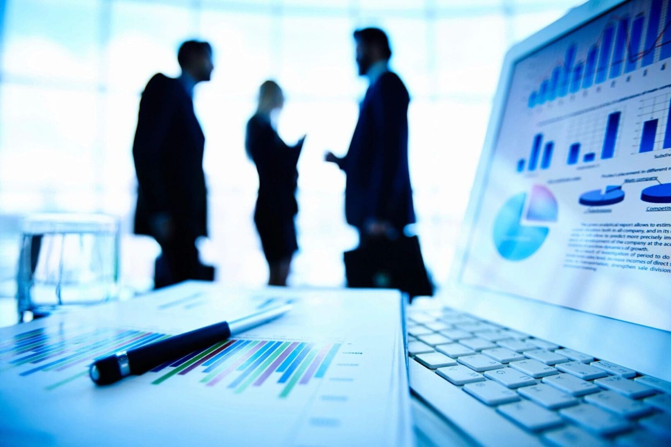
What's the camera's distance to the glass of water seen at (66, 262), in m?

The camera is 0.351m from the glass of water seen at (66, 262).

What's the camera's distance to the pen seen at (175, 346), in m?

The camera is 0.235m from the pen seen at (175, 346).

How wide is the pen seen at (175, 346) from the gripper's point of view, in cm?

I'd put it at 1.2cm.

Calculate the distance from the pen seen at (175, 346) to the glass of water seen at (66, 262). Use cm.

Looks like 18.7cm.

